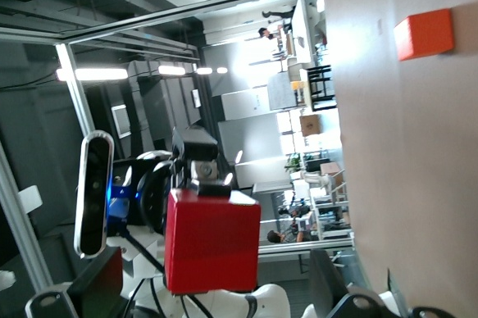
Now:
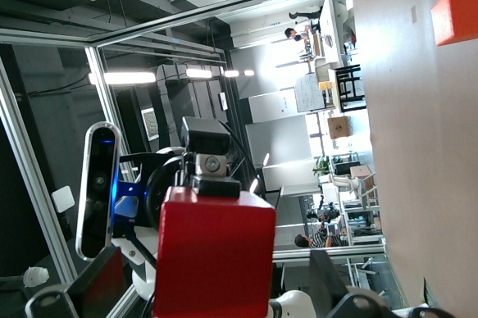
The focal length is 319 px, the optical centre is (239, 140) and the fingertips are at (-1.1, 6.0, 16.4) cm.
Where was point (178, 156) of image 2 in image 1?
[165, 160]
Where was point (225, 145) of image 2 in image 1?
[214, 153]
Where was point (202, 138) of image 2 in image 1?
[195, 147]
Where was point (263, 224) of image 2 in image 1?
[251, 219]
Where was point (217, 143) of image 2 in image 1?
[208, 151]
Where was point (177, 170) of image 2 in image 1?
[170, 174]
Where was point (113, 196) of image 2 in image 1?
[108, 198]
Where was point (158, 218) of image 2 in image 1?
[155, 216]
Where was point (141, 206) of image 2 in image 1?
[133, 206]
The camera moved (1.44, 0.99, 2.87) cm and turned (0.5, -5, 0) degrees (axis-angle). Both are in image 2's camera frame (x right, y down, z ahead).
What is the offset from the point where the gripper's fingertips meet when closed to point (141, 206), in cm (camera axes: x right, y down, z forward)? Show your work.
In image 1: (133, 206)
Lens distortion: small
With the camera's turn undone = (133, 206) rotated by (-0.5, 5, 0) degrees = (163, 207)
Parallax in x = 163 - 141 = 22 px
Pixels from centre = 163 - 239 = -76 px
Depth = (focal length * move right - pixels from centre * move ahead) / parallax = (319 * 1.44 - (-76) * 2.87) / 22 = (459.36 - (-218.12)) / 22 = 677.48 / 22 = 30.8 cm
Right of the camera = (x - centre x) * depth / focal length = (141 - 239) * 30.8 / 319 = -9.5 cm
Down from the camera = (y - centre y) * depth / focal length = (206 - 140) * 30.8 / 319 = 6.4 cm
Offset = (right, down, depth) - fingertips = (-9.5, 6.4, 30.8) - (-1.1, 6.0, 16.4) = (-8.4, 0.4, 14.4) cm
Between the fingers? no
